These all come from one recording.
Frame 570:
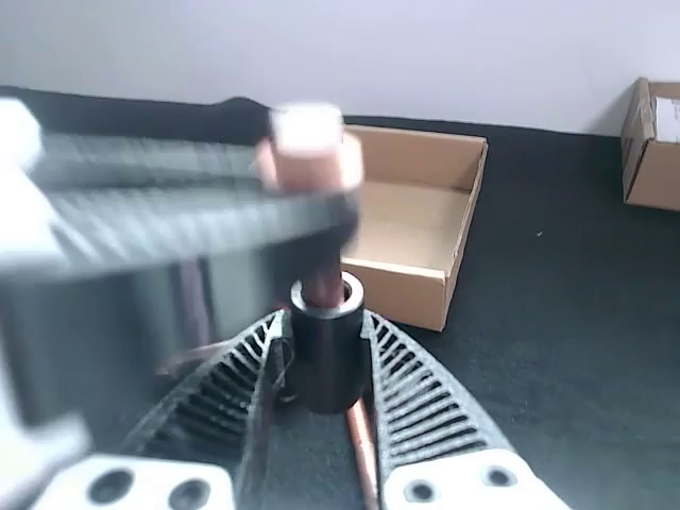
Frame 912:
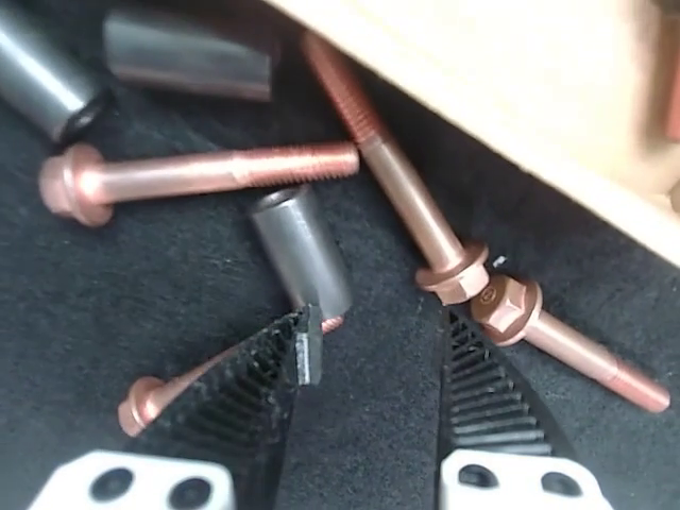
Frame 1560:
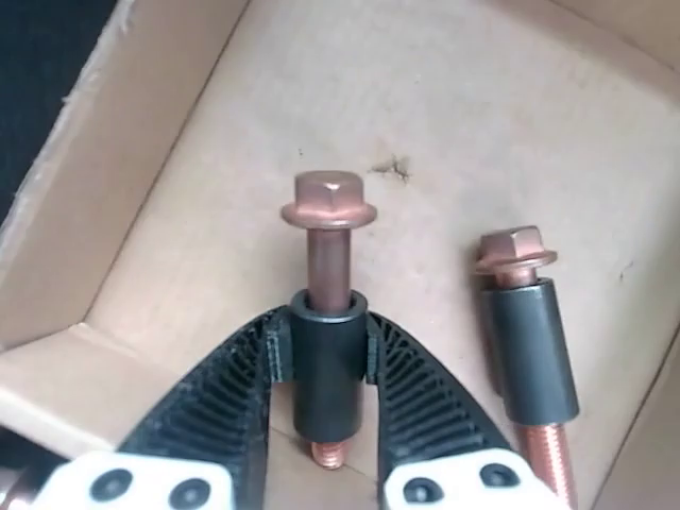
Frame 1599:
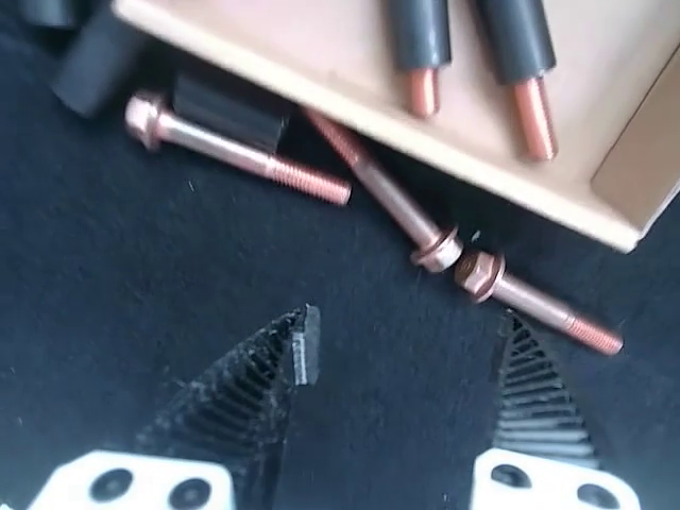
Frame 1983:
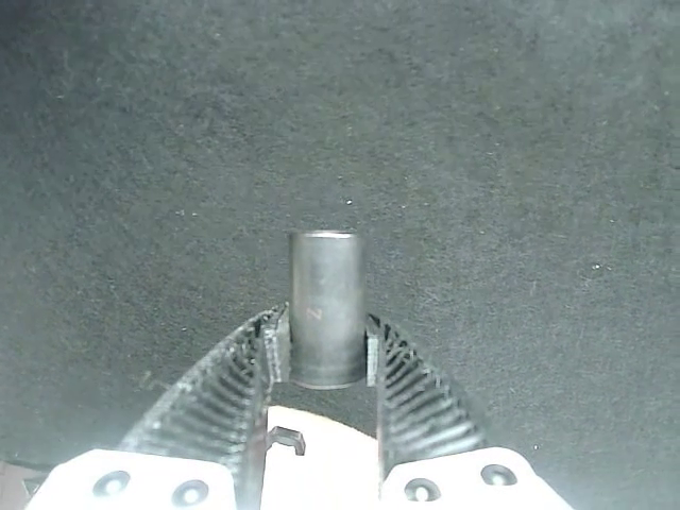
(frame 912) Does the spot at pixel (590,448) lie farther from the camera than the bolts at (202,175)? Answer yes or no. Yes
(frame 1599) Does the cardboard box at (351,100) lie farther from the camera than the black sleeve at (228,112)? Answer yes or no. No
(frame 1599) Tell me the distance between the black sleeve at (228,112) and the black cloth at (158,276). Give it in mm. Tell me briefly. It comes to 72 mm.
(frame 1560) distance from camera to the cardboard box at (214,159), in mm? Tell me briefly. Roughly 148 mm.
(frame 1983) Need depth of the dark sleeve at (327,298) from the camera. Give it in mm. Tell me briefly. The dark sleeve at (327,298) sits about 117 mm away.
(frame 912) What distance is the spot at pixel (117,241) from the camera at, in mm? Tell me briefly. 133 mm or so.
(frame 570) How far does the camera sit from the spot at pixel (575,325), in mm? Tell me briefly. I'd say 263 mm.
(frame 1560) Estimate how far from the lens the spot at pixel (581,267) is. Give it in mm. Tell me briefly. About 147 mm from the camera.
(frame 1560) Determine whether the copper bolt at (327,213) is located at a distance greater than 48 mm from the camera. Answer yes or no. Yes
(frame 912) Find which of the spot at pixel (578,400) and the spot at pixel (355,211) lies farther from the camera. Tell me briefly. I'd go with the spot at pixel (578,400).
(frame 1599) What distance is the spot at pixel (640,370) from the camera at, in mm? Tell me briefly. 201 mm, roughly.
